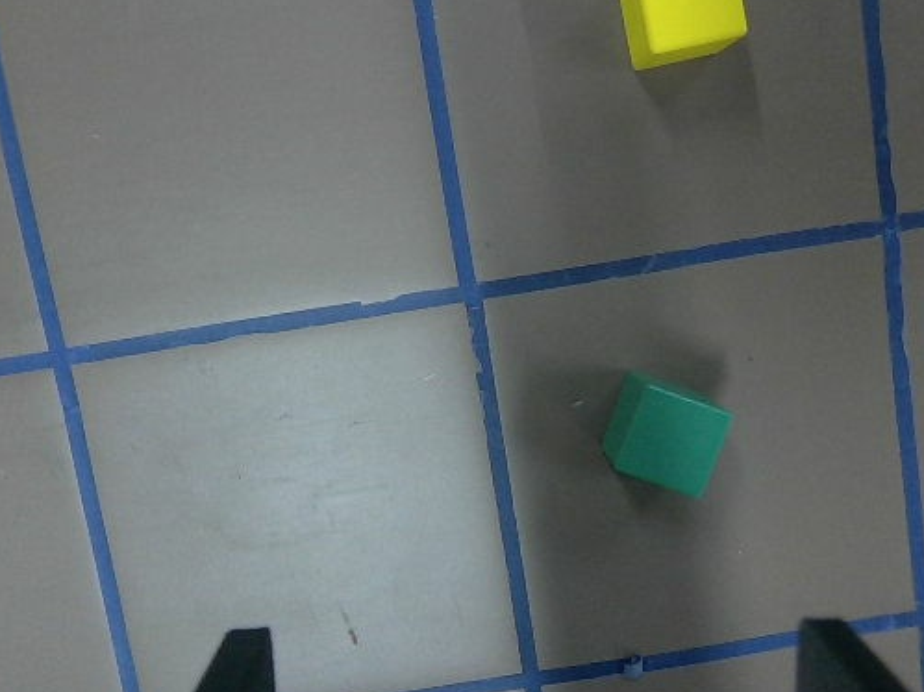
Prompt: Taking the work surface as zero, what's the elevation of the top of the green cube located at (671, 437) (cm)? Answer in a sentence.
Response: Its top is 5.3cm up.

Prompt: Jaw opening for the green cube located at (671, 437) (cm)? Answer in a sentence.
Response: That'd be about 5.8cm.

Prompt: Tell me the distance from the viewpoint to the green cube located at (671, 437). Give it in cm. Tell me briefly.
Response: About 44.7cm from the camera.

